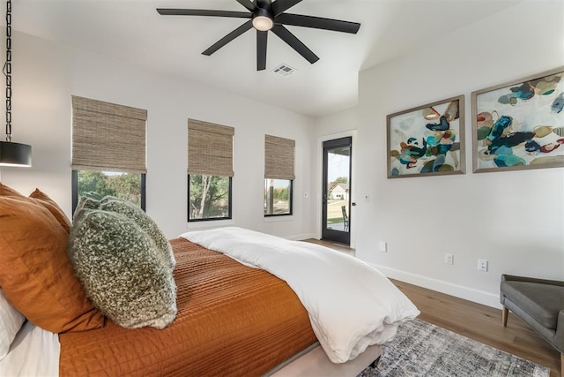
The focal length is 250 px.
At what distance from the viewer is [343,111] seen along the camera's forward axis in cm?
495

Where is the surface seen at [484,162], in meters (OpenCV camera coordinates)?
(1.97, -0.26, 2.42)

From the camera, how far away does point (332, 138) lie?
5.14m

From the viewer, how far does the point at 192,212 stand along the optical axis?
382cm

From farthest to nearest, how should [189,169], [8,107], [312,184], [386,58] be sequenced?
[312,184] > [189,169] > [386,58] > [8,107]

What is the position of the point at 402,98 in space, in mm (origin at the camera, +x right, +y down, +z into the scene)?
(1485, -1109, 3064)

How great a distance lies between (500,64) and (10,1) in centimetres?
443

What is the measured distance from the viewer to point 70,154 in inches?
111

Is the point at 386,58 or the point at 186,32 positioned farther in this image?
the point at 386,58

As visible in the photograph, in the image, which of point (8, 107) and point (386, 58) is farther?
point (386, 58)

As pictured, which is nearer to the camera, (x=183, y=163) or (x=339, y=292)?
(x=339, y=292)

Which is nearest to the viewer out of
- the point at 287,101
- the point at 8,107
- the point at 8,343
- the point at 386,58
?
the point at 8,343

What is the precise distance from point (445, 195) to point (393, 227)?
0.71 meters

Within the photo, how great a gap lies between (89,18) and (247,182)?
110 inches

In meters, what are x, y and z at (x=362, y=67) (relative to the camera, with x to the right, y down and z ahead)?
(1.08, -1.61, 3.32)

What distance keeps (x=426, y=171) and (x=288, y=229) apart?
114 inches

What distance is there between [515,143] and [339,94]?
2.54 metres

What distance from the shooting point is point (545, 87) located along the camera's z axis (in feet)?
6.93

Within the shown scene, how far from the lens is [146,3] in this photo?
2.16 metres

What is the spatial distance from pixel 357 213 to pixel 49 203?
3211 mm

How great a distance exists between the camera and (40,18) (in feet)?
7.69

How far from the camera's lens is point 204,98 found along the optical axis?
12.7ft

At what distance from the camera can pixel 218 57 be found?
304 cm
